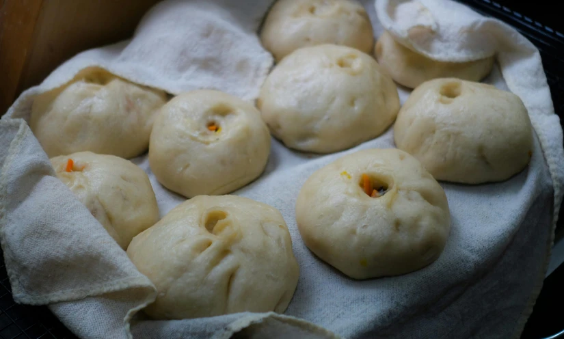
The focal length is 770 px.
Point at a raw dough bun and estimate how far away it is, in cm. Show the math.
Position in the image: (217, 258)
Edge pixels: (132, 261), (292, 255)
Apparent size = √((292 − 132)² + (261 − 255)²) = 160 px
Real size ≈ 7.6 cm
Depth = focal length × real size / apparent size = 770 × 7.6 / 160 = 36.6 cm
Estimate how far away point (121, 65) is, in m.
0.480
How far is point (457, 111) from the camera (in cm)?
43.9
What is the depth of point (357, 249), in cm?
38.3
